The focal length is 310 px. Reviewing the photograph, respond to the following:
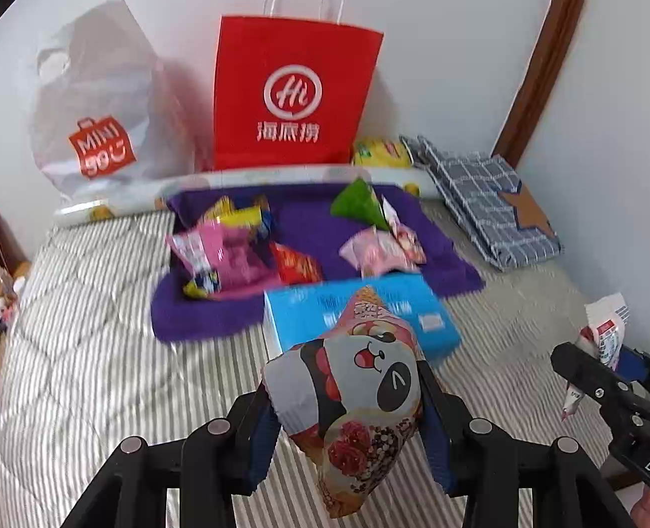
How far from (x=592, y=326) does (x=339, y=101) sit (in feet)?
1.420

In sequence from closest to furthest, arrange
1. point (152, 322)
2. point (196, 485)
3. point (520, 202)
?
point (196, 485) → point (152, 322) → point (520, 202)

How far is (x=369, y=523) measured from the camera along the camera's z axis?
0.167m

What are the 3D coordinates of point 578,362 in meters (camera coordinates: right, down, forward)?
(0.131, 0.049, 0.112)

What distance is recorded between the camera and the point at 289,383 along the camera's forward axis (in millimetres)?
91

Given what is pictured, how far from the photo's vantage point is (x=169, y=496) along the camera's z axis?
158 millimetres

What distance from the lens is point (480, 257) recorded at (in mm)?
440

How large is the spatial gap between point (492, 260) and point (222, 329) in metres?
0.390

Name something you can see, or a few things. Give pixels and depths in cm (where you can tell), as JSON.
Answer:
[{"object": "red paper bag", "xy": [294, 93], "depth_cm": 39.8}, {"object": "purple towel", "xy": [304, 228], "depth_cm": 40.7}, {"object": "puffy panda snack pack", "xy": [354, 402], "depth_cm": 8.4}, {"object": "blue box", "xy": [304, 315], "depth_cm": 23.3}, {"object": "white plastic bag", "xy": [90, 108]}]

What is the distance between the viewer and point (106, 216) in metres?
0.358

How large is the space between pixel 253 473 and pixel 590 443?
1.327ft

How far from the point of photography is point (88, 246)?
328 mm

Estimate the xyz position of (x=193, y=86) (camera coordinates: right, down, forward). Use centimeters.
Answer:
(-22.9, -30.8, 43.0)

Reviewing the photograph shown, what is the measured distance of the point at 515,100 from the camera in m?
0.589

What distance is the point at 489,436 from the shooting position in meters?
0.063

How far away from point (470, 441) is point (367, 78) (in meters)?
0.467

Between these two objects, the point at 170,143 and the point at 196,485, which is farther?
the point at 170,143

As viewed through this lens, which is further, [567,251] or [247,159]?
[567,251]
